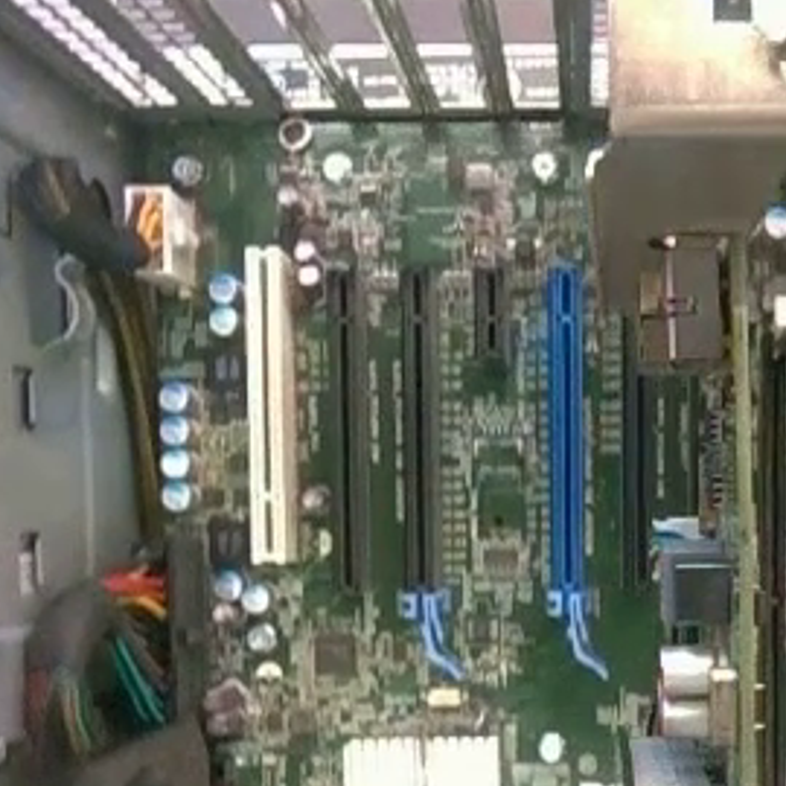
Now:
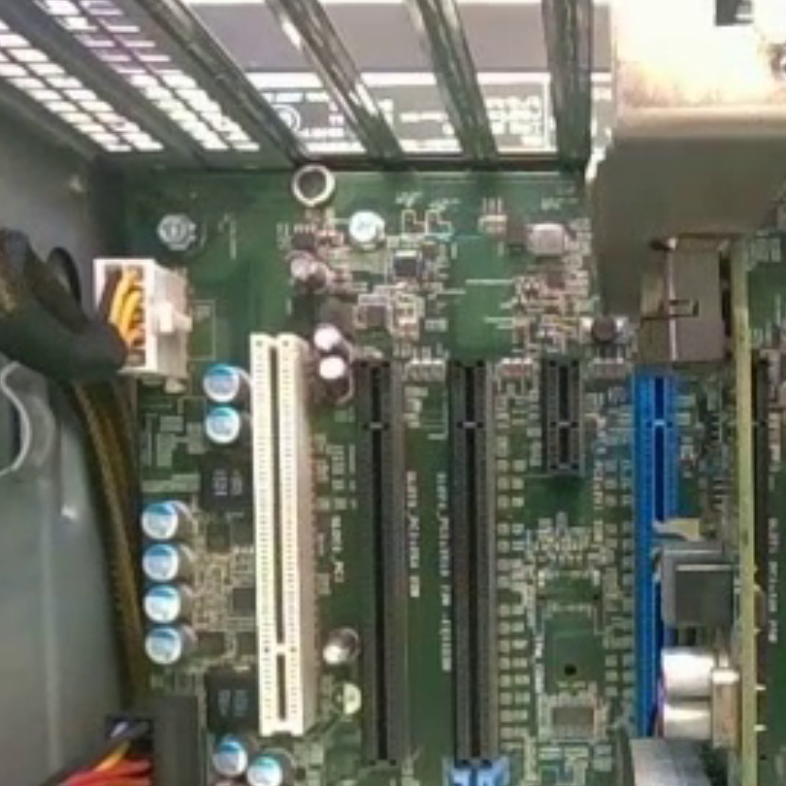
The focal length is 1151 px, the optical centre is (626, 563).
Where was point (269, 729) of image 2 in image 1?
[259, 559]
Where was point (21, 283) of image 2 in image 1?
[73, 195]
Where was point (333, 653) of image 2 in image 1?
[310, 502]
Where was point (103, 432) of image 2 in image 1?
[129, 325]
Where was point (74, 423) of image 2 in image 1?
[107, 319]
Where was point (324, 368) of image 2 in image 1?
[303, 276]
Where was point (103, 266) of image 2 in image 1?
[131, 192]
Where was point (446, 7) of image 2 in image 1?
out of view
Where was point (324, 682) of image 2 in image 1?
[303, 529]
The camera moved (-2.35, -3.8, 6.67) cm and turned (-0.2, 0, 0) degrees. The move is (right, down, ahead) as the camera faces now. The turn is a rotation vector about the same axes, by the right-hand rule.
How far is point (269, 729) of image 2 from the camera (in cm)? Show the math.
In image 1: (259, 559)
Lens distortion: small
Without the rotation = (259, 559) rotated by (0.2, 0, 0) degrees = (259, 555)
Parallax in y = 555 − 729 = -174 px
Pixels from centre = 555 − 563 = -8 px
Depth = (focal length × move down − pixels from centre × move ahead) / parallax = (1151 × (-3.8) − (-8) × 6.67) / (-174) = (-4373.8 − (-53.36)) / (-174) = -4320.44 / (-174) = 24.8 cm
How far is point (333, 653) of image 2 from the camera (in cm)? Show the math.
In image 1: (310, 502)
Lens distortion: small
Without the rotation = (310, 502) rotated by (0.2, 0, 0) degrees = (310, 498)
Parallax in y = 498 − 653 = -155 px
Pixels from centre = 498 − 563 = -65 px
Depth = (focal length × move down − pixels from centre × move ahead) / parallax = (1151 × (-3.8) − (-65) × 6.67) / (-155) = (-4373.8 − (-433.55)) / (-155) = -3940.25 / (-155) = 25.4 cm
